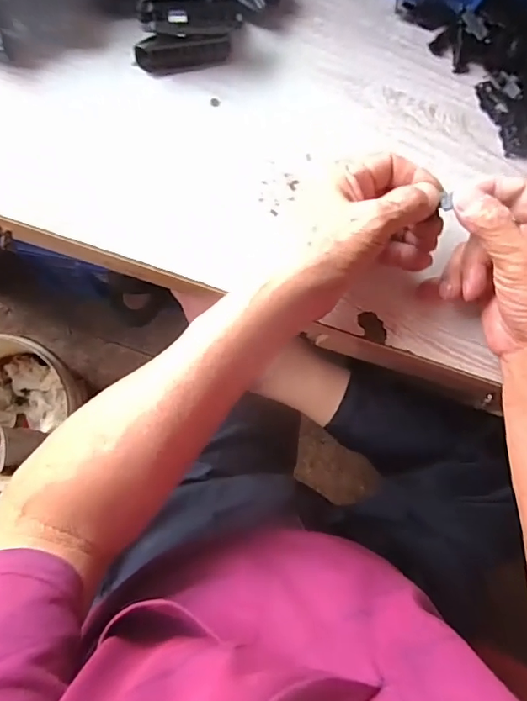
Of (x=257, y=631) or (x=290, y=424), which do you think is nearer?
(x=257, y=631)

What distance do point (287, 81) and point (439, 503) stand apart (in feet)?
1.49

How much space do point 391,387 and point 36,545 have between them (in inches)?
16.19

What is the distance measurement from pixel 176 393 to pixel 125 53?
268 millimetres

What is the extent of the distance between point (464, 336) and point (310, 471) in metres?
0.30

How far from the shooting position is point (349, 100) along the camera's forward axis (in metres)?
0.40

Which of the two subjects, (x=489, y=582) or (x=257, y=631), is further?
(x=489, y=582)

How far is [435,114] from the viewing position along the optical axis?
406 millimetres

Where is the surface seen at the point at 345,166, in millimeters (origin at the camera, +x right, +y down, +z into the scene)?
(52, -117, 316)

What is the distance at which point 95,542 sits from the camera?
0.31 m

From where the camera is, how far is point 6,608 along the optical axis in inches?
9.49

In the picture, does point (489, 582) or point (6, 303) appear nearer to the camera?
point (489, 582)

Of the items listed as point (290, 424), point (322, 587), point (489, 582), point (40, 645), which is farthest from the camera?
point (290, 424)

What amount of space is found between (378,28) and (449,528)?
19.42 inches

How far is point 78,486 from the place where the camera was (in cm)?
29.6

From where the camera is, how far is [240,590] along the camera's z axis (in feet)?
1.09

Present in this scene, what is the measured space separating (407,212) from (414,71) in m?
0.18

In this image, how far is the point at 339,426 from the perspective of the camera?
60.4cm

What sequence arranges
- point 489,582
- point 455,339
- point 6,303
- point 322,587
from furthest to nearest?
1. point 6,303
2. point 489,582
3. point 455,339
4. point 322,587

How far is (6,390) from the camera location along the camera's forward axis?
982mm

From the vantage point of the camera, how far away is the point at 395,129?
0.40m

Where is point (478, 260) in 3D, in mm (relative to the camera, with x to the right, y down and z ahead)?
(148, -62, 345)

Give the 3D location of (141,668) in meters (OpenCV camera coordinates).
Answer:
(-0.061, 0.159, 0.248)
